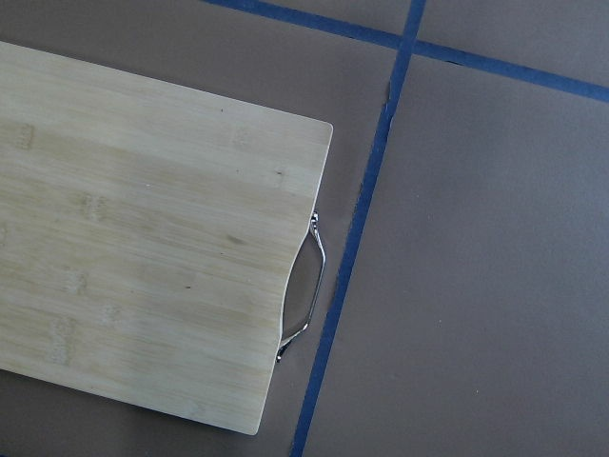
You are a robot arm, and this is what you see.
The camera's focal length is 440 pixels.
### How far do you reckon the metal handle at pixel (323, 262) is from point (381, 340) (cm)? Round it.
8 cm or so.

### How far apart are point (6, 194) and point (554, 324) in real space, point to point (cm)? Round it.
It's about 42 cm.

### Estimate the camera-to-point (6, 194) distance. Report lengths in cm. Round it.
About 33 cm from the camera.

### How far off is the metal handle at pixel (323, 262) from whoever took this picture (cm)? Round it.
About 34 cm.

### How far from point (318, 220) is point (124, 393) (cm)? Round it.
Straight line: 20 cm.

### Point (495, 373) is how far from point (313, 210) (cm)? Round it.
Looks like 19 cm.

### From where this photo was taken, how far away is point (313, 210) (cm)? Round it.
That's 33 cm.

